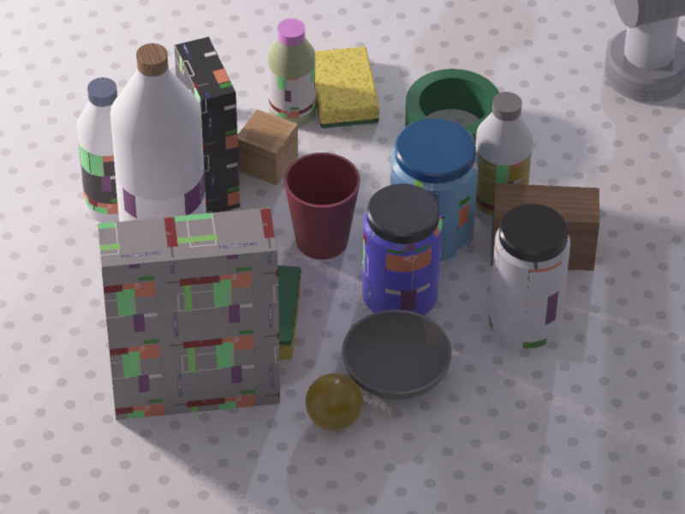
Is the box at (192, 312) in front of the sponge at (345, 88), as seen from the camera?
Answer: yes
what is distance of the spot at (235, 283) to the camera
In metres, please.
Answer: 2.35
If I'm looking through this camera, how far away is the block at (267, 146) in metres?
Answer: 2.66
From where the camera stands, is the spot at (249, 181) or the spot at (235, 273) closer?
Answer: spot at (235, 273)
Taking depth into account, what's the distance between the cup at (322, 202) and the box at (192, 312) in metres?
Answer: 0.31
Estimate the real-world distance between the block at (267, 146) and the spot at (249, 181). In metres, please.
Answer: 0.05
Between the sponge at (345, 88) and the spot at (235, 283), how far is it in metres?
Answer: 0.47
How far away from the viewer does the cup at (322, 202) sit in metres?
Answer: 2.64
